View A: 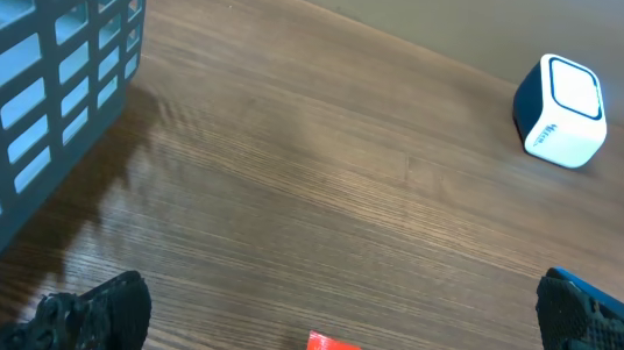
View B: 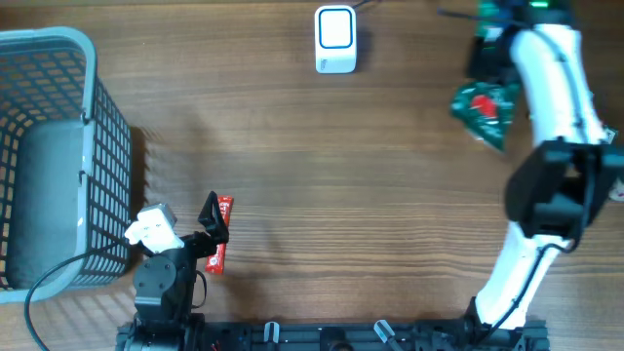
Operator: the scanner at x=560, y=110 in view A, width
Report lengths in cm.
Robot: 11.7 cm or so.
